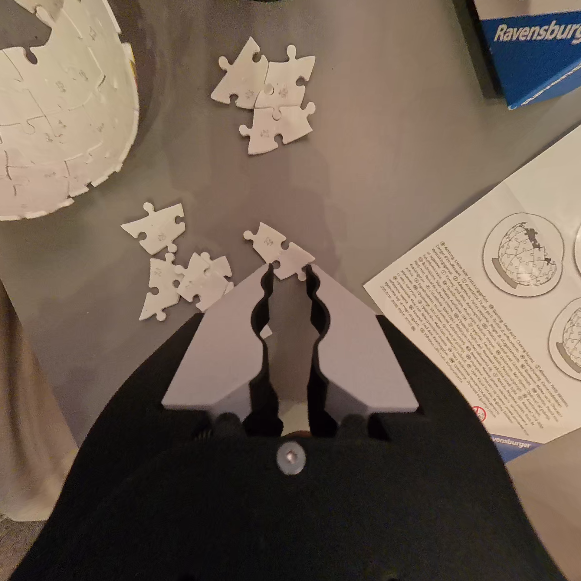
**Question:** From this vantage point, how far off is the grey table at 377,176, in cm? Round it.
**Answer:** 15 cm

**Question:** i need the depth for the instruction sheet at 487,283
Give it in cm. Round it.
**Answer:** 15 cm

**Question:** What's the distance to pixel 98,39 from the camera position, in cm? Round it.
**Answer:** 13 cm

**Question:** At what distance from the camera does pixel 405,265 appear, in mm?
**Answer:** 154 mm

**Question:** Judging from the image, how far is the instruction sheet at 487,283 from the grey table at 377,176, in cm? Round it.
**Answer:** 10 cm

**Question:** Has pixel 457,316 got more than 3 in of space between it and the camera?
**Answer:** yes

